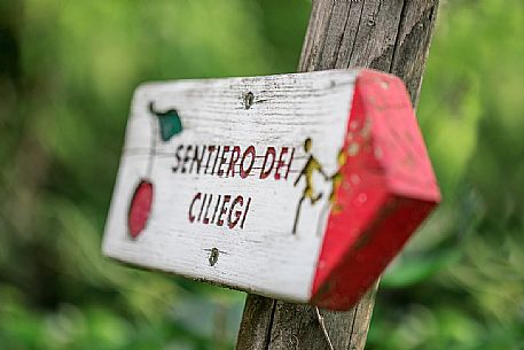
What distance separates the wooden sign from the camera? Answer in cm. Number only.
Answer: 90.9
